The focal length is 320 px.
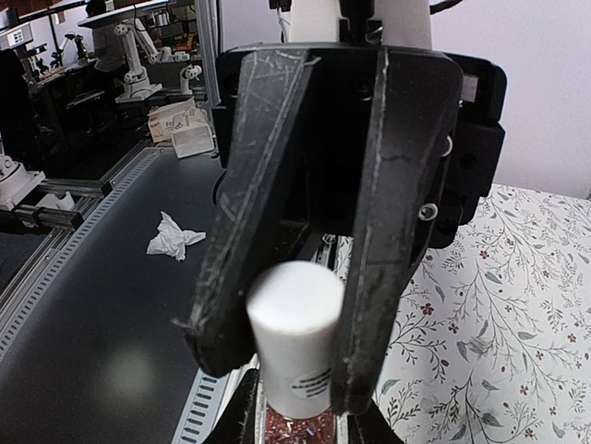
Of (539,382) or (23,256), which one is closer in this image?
(539,382)

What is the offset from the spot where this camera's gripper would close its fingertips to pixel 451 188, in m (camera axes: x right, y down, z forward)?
(0.052, -0.063, 0.006)

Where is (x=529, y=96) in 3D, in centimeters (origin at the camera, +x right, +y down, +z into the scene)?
(51.6, -27.1, 52.8)

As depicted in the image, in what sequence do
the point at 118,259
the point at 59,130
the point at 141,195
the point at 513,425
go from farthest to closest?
1. the point at 59,130
2. the point at 141,195
3. the point at 118,259
4. the point at 513,425

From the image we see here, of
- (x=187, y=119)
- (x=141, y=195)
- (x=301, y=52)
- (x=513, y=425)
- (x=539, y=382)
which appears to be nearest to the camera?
(x=301, y=52)

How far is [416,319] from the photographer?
0.38 metres

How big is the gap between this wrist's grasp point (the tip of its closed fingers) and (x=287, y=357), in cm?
5.9

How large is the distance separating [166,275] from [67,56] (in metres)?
3.76

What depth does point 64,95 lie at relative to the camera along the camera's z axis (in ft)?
8.02

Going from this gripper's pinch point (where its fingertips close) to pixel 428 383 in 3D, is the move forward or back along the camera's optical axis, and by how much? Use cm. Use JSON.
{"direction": "forward", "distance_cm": 22.1}

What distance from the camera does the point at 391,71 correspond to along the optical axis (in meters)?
0.06

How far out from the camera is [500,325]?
0.36 metres

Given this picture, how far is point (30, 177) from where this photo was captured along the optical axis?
62.8 centimetres

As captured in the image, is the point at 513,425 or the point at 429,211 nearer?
the point at 429,211

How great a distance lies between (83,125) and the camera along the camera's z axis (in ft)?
8.86

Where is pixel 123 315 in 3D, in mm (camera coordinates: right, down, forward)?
(-249, 138, 392)

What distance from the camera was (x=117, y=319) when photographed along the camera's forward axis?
386mm

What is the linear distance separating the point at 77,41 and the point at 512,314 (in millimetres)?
4160

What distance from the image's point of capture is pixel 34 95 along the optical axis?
2.09 m

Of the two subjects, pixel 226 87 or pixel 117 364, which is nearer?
pixel 226 87

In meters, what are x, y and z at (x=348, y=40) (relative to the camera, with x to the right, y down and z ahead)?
(0.017, -0.060, 0.093)

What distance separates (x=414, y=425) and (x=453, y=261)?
266 millimetres

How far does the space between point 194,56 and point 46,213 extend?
0.74 metres

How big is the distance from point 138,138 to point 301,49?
3.03 metres

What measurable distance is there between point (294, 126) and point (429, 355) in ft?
1.23

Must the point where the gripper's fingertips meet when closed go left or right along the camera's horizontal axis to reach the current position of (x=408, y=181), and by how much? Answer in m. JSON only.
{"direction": "right", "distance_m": 0.017}

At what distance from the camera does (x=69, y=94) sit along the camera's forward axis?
2.50 metres
